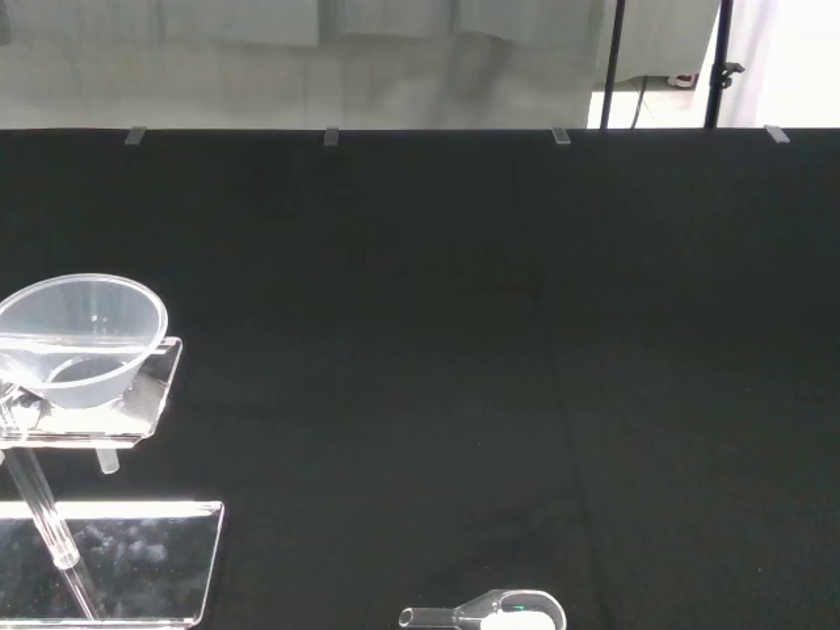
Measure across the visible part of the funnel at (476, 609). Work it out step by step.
Real size ≈ 10.3 cm
Endpoints: (404, 609), (562, 609)
Size in the image = 562 - 404 = 158 px
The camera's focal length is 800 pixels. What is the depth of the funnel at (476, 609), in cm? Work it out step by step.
Distance from the camera = focal length * real size / size in the image = 800 * 10.3 / 158 = 52.2 cm
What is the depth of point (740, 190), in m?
0.95
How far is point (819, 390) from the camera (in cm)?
70.1
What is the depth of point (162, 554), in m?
0.56
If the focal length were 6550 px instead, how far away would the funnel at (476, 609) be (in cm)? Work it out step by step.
Distance from the camera = focal length * real size / size in the image = 6550 * 10.3 / 158 = 427.0 cm
